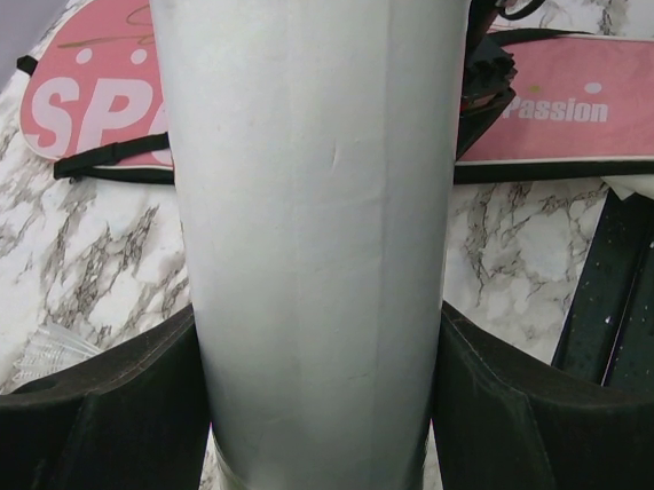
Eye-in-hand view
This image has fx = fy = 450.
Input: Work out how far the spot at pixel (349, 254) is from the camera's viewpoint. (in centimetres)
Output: 8.1 cm.
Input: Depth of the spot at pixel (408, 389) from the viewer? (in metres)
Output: 0.097 m.
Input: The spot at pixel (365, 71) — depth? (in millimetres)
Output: 71 mm.
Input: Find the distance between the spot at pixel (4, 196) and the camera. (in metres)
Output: 0.515 m.
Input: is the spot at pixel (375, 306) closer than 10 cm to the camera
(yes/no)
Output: Yes.
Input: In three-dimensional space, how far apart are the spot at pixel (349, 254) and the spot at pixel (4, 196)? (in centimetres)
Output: 57.3 cm.
